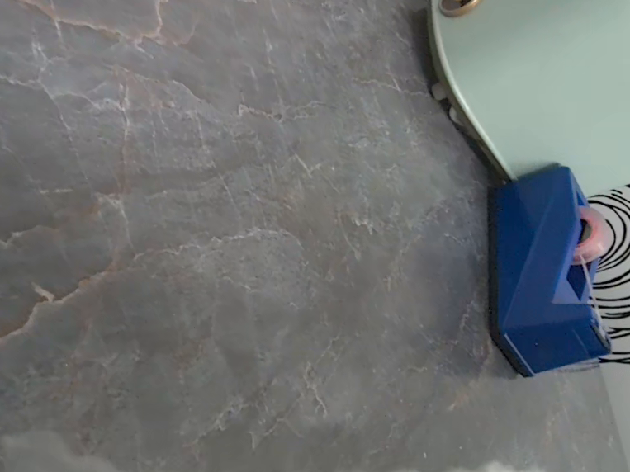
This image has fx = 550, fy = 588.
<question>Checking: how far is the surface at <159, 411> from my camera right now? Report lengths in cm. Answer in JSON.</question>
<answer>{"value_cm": 17.1}</answer>
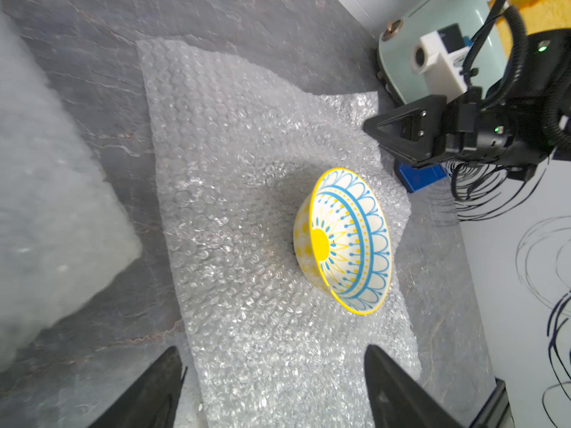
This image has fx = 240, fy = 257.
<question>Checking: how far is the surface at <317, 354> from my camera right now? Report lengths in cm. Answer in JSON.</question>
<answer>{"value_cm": 22.4}</answer>
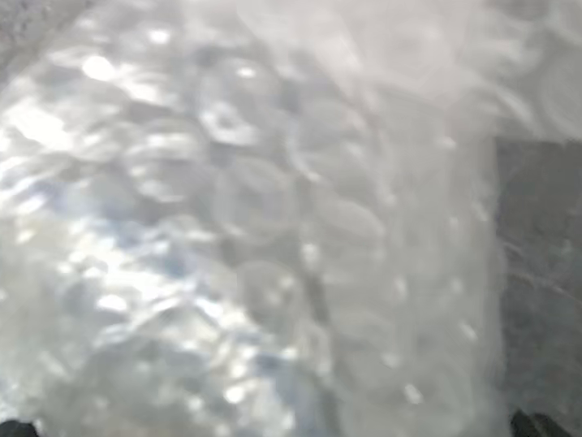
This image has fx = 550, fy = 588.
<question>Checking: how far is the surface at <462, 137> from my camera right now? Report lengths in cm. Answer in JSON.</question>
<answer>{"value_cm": 10.9}</answer>
